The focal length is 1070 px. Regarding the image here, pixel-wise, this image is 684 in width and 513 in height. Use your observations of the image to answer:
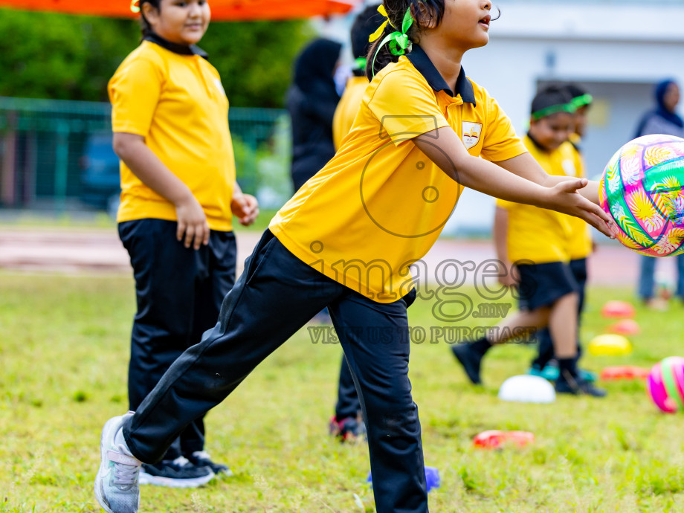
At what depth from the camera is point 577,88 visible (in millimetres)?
6333

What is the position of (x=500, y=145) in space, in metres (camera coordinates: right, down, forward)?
(0.49, -0.35, 3.28)

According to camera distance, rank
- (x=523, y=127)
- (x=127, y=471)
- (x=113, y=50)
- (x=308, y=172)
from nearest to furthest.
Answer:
(x=127, y=471), (x=308, y=172), (x=523, y=127), (x=113, y=50)

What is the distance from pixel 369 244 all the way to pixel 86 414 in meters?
2.67

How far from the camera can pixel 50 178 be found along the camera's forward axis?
22.4 m

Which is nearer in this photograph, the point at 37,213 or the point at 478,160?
the point at 478,160

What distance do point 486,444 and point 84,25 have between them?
74.3 feet

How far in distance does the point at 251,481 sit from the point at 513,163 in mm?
1691

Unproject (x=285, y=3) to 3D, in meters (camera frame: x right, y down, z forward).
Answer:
(-0.55, -2.46, 10.38)

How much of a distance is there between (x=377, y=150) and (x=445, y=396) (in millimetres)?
3223

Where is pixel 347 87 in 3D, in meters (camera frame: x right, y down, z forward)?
(0.03, -0.81, 5.06)

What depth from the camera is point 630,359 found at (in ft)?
24.6

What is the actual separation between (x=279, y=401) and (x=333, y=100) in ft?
5.86

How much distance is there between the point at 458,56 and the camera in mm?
3060

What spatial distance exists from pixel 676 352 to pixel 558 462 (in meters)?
3.75

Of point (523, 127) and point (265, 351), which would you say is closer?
point (265, 351)

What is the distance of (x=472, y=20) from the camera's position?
2.99 meters

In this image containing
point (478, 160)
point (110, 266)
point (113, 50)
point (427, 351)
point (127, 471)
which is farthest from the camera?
point (113, 50)

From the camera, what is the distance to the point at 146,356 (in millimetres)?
4089

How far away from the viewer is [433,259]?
15426 mm

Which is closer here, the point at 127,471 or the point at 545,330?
the point at 127,471

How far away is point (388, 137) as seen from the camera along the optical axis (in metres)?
2.99

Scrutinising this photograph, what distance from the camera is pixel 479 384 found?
6302 mm
